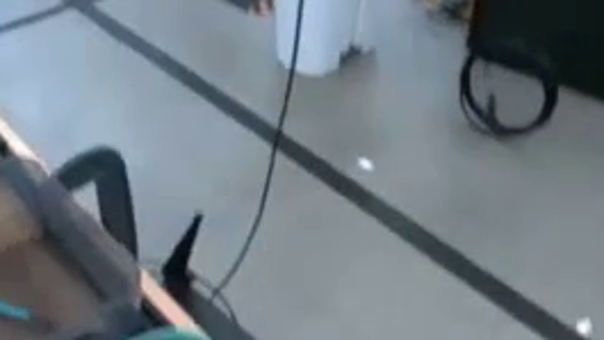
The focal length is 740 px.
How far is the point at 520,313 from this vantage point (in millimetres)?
1734

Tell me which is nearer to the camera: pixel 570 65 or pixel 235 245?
pixel 235 245

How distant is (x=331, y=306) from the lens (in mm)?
1703

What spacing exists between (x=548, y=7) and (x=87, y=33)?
1.511m

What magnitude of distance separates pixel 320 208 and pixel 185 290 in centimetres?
95.9

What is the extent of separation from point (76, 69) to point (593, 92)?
1.612 m

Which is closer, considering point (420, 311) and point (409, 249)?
point (420, 311)

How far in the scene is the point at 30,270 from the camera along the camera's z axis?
587 millimetres

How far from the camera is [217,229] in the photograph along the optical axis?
6.213 ft

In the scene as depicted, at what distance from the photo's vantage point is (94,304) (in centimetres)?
55.9

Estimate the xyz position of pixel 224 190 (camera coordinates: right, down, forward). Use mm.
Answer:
(-216, 56, 2024)

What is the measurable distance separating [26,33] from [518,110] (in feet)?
5.651

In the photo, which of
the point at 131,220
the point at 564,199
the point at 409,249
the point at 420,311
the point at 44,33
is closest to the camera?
the point at 131,220

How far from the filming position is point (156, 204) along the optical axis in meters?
1.956

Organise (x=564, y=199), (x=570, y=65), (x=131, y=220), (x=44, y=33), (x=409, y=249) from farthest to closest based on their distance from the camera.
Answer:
1. (x=44, y=33)
2. (x=570, y=65)
3. (x=564, y=199)
4. (x=409, y=249)
5. (x=131, y=220)

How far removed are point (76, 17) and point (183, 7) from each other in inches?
16.26

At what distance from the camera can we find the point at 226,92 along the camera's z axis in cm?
241.0

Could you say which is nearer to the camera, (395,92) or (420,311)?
(420,311)

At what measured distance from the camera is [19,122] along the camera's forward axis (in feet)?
7.388

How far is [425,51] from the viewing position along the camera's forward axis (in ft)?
8.710

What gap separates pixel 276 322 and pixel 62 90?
1216 mm

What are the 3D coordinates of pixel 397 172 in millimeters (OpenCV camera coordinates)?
(247, 12, 2125)

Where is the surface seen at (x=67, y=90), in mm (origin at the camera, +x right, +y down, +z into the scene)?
(-780, -270, 2404)
